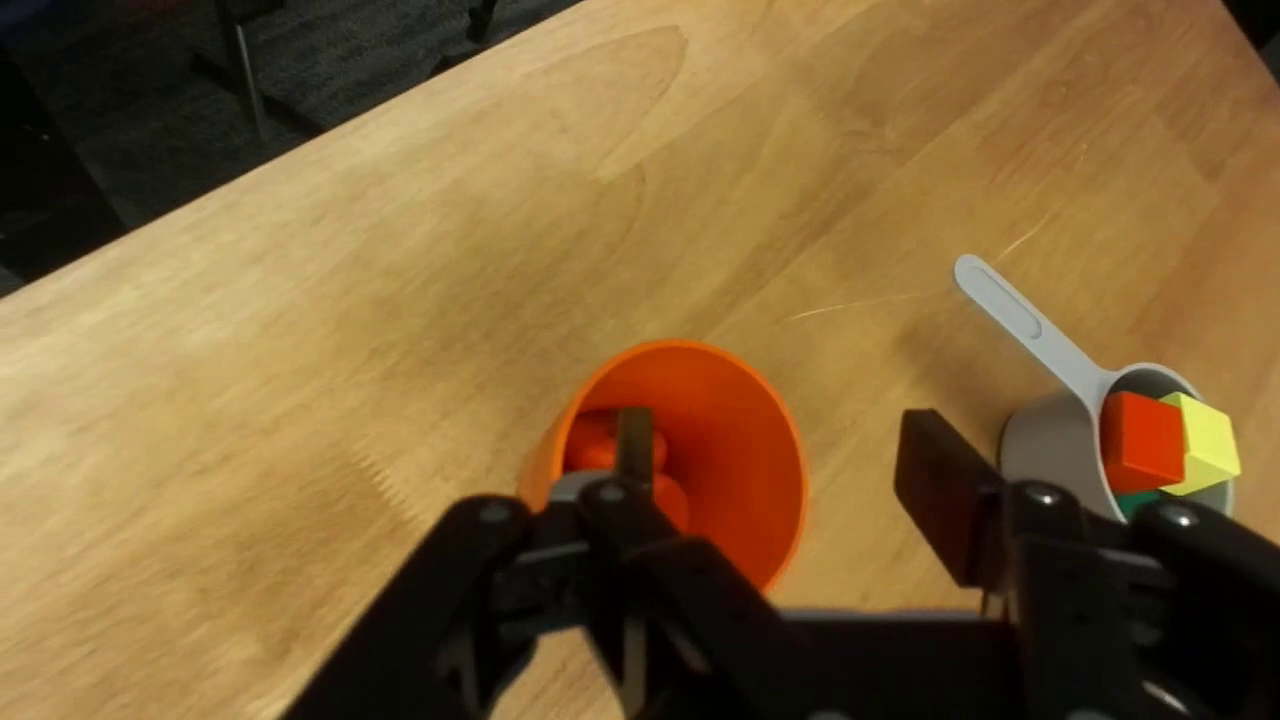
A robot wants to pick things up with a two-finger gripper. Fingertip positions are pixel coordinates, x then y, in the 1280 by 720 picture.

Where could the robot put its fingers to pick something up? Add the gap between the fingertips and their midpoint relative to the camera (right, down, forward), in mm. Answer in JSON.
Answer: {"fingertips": [[1070, 517], [1116, 355]], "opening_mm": 86, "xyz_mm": [199, 30, 324]}

